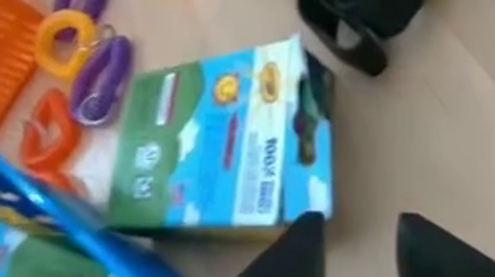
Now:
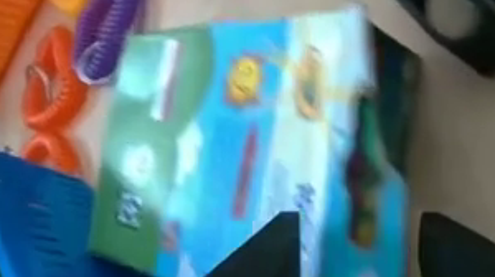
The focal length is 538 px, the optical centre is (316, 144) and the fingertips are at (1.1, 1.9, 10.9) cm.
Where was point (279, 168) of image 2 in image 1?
[253, 133]
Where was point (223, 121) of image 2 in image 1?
[212, 115]
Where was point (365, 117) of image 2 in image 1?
[304, 91]
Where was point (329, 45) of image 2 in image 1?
[281, 58]
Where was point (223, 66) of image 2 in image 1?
[210, 83]
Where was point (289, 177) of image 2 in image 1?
[259, 137]
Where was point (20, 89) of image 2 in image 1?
[16, 142]
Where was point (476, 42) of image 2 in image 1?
[364, 52]
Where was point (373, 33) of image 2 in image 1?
[306, 51]
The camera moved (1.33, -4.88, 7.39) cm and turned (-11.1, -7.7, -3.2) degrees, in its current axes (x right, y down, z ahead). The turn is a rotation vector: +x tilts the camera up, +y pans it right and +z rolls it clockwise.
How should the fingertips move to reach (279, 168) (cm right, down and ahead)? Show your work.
In image 1: (253, 133)
Lens distortion: small
Corrected for the turn = (253, 133) rotated by (11.1, 7.7, 3.2) degrees = (329, 26)
Parallax in y = 26 − 168 = -142 px
Pixels from centre = 26 − 144 = -118 px
Depth = (focal length × move down − pixels from centre × move ahead) / parallax = (538 × (-4.88) − (-118) × 7.39) / (-142) = (-2625.44 − (-872.02)) / (-142) = -1753.42 / (-142) = 12.3 cm
Right of the camera = (x − centre x) × depth / focal length = (279 − 316) × 12.3 / 538 = -0.8 cm
Down from the camera = (y − centre y) × depth / focal length = (168 − 144) × 12.3 / 538 = 0.5 cm
From the fingertips = (right, down, depth) − fingertips = (-0.8, 0.5, 12.3) − (1.1, 1.9, 10.9) = (-1.9, -1.4, 1.4) cm
Between the fingers? no
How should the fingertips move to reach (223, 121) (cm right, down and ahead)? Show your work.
In image 1: (212, 115)
Lens distortion: small
Corrected for the turn = (212, 115) rotated by (11.1, 7.7, 3.2) degrees = (288, 5)
Parallax in y = 5 − 121 = -116 px
Pixels from centre = 5 − 144 = -139 px
Depth = (focal length × move down − pixels from centre × move ahead) / parallax = (538 × (-4.88) − (-139) × 7.39) / (-116) = (-2625.44 − (-1027.21)) / (-116) = -1598.23 / (-116) = 13.8 cm
Right of the camera = (x − centre x) × depth / focal length = (223 − 316) × 13.8 / 538 = -2.4 cm
Down from the camera = (y − centre y) × depth / focal length = (121 − 144) × 13.8 / 538 = -0.6 cm
From the fingertips = (right, down, depth) − fingertips = (-2.4, -0.6, 13.8) − (1.1, 1.9, 10.9) = (-3.5, -2.5, 2.9) cm
Between the fingers? no
